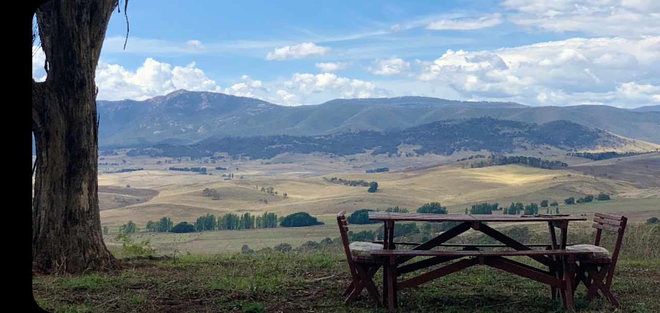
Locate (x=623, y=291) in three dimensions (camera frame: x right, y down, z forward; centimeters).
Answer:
(431, 198, 941)

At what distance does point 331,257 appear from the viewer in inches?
498

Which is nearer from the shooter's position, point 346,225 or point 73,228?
point 346,225

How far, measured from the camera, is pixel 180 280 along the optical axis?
31.9ft

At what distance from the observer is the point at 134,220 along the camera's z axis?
7038cm

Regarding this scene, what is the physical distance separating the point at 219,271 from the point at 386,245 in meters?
3.53

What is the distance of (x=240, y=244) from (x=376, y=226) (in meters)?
10.8

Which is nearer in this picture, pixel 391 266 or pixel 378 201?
pixel 391 266

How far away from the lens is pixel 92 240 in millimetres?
10562

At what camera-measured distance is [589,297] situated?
8.55 metres

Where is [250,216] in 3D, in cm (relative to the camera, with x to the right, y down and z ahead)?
(-823, 621, 6606)

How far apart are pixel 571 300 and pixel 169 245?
31.1 metres

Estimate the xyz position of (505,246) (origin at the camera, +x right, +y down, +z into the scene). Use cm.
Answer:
(253, 129, 923)

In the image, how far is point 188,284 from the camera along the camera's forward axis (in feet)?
30.9

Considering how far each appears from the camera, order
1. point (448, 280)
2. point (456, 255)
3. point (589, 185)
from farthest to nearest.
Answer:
1. point (589, 185)
2. point (448, 280)
3. point (456, 255)

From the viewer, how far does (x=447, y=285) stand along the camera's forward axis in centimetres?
974

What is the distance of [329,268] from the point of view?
11.3 meters

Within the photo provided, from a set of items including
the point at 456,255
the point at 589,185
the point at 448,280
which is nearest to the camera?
the point at 456,255

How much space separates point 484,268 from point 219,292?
4.96 m

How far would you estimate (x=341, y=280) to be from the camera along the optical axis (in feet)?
33.1

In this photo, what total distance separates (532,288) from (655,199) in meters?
58.4

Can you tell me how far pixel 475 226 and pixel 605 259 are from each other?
178 cm
